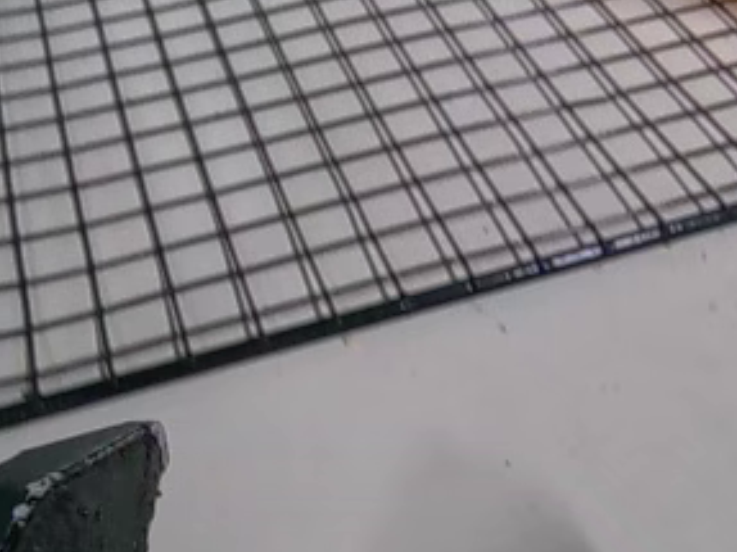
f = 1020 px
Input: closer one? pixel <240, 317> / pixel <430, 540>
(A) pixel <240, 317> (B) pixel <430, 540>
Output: B
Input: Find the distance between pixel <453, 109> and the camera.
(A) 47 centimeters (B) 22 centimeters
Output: B
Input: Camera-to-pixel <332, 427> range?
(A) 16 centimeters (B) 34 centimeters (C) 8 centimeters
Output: A
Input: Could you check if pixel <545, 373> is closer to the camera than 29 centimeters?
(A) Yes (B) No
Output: A
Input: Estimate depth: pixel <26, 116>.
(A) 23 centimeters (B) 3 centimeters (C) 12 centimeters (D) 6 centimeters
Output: A
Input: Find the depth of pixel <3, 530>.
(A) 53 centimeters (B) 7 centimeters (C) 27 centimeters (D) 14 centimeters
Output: B
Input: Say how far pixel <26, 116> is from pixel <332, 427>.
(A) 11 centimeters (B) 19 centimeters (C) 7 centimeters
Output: A
